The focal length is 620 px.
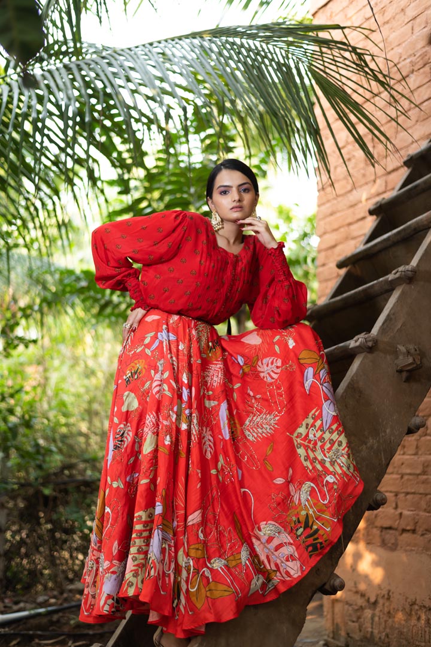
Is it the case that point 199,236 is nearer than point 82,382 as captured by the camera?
Yes

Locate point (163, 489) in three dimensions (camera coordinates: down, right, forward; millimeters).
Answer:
(466, -146, 1735)

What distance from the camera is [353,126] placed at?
2.26 metres

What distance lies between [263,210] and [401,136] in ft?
17.3

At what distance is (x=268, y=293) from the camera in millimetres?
2203

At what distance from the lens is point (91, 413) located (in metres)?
7.52

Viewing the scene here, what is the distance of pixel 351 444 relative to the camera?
6.20 ft

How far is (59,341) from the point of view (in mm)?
8102

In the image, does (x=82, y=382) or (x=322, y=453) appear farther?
(x=82, y=382)

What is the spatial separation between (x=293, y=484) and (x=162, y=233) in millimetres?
904

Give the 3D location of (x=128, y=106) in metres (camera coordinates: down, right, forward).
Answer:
(-0.71, -0.28, 2.01)

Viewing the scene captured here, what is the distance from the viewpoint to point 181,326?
6.64ft

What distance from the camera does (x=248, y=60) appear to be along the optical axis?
232cm

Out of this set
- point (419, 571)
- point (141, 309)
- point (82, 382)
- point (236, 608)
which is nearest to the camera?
point (236, 608)

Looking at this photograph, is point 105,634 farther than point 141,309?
Yes

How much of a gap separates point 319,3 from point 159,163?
1.68m

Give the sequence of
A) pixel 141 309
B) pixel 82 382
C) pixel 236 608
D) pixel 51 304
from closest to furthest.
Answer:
1. pixel 236 608
2. pixel 141 309
3. pixel 51 304
4. pixel 82 382

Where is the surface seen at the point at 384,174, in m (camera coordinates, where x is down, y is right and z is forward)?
(-0.81, 0.92, 3.34)

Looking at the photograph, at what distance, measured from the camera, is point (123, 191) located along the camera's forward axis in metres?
3.67

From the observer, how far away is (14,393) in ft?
15.6

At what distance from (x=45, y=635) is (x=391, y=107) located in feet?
11.4

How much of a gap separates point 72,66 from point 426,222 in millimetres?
1290

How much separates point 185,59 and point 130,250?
0.69 m
